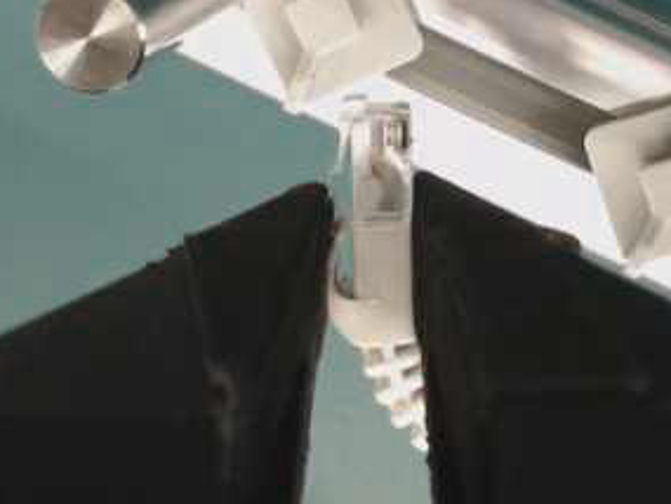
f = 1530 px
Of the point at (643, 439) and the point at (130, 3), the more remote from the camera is the point at (130, 3).
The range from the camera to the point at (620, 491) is 80 millimetres.
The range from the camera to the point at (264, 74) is 210 millimetres.
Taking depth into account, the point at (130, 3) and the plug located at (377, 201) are 33 millimetres apart.
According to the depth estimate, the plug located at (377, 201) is 156 millimetres from the camera.
